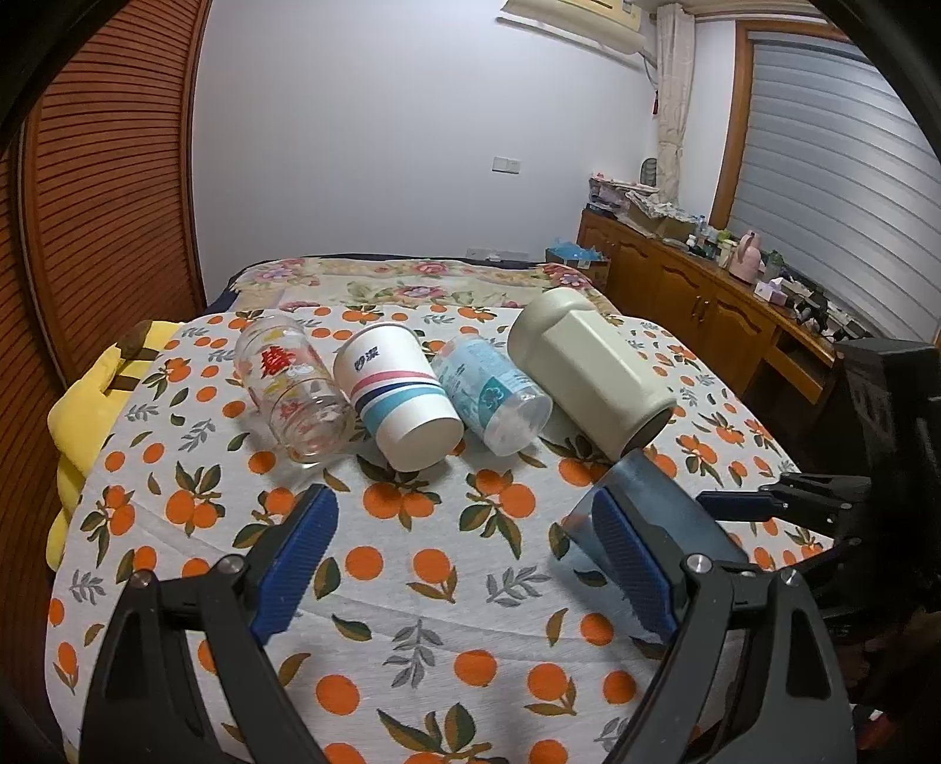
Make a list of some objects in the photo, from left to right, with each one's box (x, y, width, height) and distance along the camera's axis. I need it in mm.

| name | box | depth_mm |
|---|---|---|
| clear plastic cup | [235, 316, 120, 147] | 207 |
| white striped paper cup | [333, 323, 130, 149] | 224 |
| clear plastic cup | [431, 335, 121, 122] | 232 |
| blue plastic bag | [548, 239, 57, 22] | 1981 |
| wooden cabinet | [606, 240, 57, 80] | 1752 |
| wooden cabinet | [651, 259, 64, 95] | 1453 |
| wooden cabinet | [693, 290, 82, 106] | 1196 |
| pink kettle | [729, 231, 32, 53] | 1211 |

